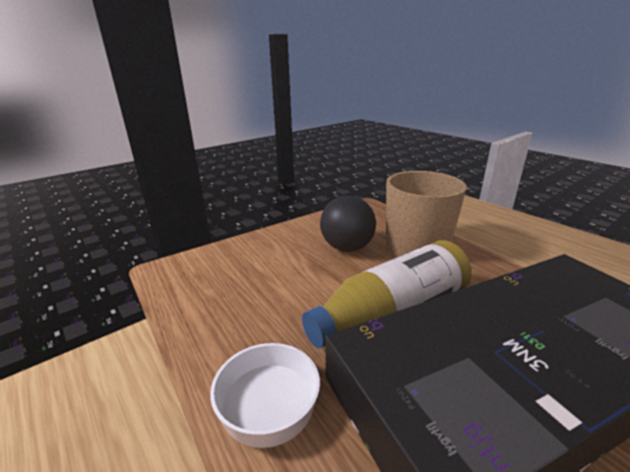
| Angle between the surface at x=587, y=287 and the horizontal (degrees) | 0 |
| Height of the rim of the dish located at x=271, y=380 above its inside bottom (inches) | 0.7 |
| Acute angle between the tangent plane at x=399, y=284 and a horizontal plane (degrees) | 36 |
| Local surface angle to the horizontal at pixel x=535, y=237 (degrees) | 0 |
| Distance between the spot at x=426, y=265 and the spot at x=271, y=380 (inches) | 6.3 |
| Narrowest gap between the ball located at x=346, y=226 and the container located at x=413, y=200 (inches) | 0.5 |
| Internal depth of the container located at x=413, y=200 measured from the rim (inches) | 3.2 |
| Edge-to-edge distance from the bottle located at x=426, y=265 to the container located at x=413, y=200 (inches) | 0.8 |
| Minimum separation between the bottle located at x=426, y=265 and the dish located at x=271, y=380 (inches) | 0.5 |
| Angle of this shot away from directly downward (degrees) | 62 |
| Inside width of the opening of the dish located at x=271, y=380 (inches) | 2.7 |
